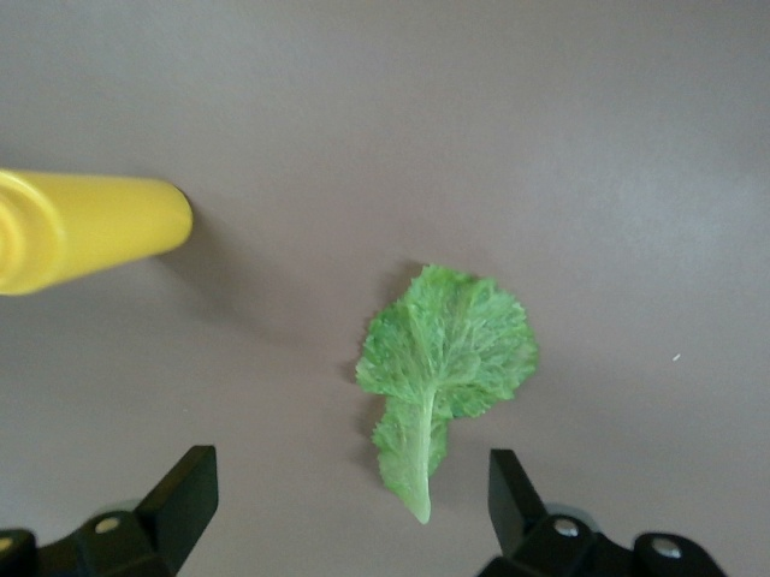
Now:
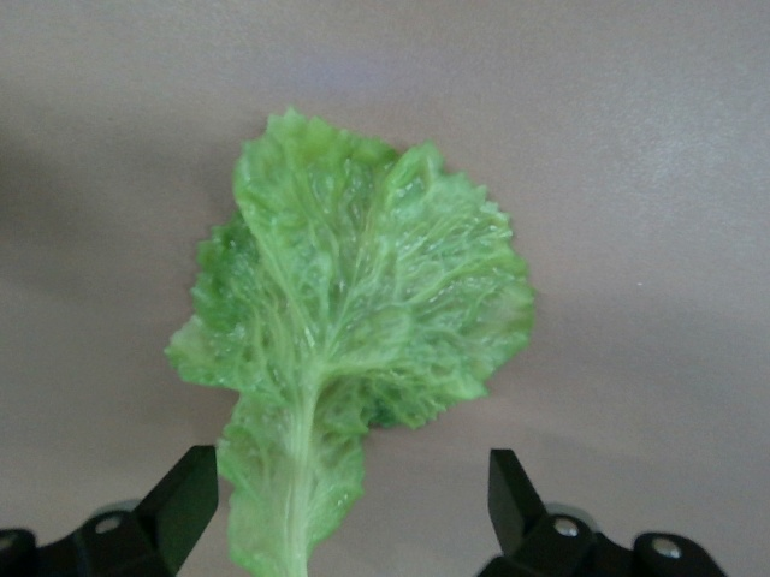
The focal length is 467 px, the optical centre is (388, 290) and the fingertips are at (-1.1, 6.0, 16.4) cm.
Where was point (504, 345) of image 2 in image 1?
[524, 372]
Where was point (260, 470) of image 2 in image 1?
[401, 439]
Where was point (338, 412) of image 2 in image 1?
[440, 407]
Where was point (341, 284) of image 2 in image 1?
[446, 342]
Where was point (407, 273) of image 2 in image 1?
[477, 336]
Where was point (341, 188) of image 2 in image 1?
[444, 294]
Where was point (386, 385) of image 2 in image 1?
[461, 394]
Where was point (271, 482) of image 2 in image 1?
[408, 444]
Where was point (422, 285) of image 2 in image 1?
[484, 342]
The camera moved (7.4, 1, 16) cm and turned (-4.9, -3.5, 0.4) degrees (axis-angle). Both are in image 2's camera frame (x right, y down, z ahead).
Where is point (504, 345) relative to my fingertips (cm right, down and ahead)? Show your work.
Match in image 1: (524, 372)
Lens distortion: small
Without the rotation = (524, 372) rotated by (4.9, 3.5, -0.4) degrees = (554, 331)
Parallax in x = 554 − 504 = 50 px
Pixels from centre = 554 − 388 = 166 px
Depth = (focal length × move right − pixels from centre × move ahead) ÷ parallax = (467 × 7.4 − 166 × 16) ÷ 50 = (3455.8 − 2656) ÷ 50 = 799.8 ÷ 50 = 16.0 cm
Right of the camera = (x − centre x) × depth ÷ focal length = (504 − 388) × 16.0 ÷ 467 = 4.0 cm
Down from the camera = (y − centre y) × depth ÷ focal length = (345 − 290) × 16.0 ÷ 467 = 1.9 cm
From the fingertips = (right, down, depth) − fingertips = (4.0, 1.9, 16.0) − (-1.1, 6.0, 16.4) = (5.1, -4.1, -0.4) cm
Would the fingertips close on that exact spot? no
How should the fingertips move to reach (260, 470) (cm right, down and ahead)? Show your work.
Match in image 1: (401, 439)
Lens distortion: small
Without the rotation = (401, 439) rotated by (4.9, 3.5, -0.4) degrees = (430, 396)
Parallax in x = 430 − 260 = 170 px
Pixels from centre = 430 − 388 = 42 px
Depth = (focal length × move right − pixels from centre × move ahead) ÷ parallax = (467 × 7.4 − 42 × 16) ÷ 170 = (3455.8 − 672) ÷ 170 = 2783.8 ÷ 170 = 16.4 cm
Right of the camera = (x − centre x) × depth ÷ focal length = (260 − 388) × 16.4 ÷ 467 = -4.5 cm
Down from the camera = (y − centre y) × depth ÷ focal length = (470 − 290) × 16.4 ÷ 467 = 6.3 cm
From the fingertips = (right, down, depth) − fingertips = (-4.5, 6.3, 16.4) − (-1.1, 6.0, 16.4) = (-3.4, 0.3, 0.0) cm
Would the fingertips close on that exact spot? maybe
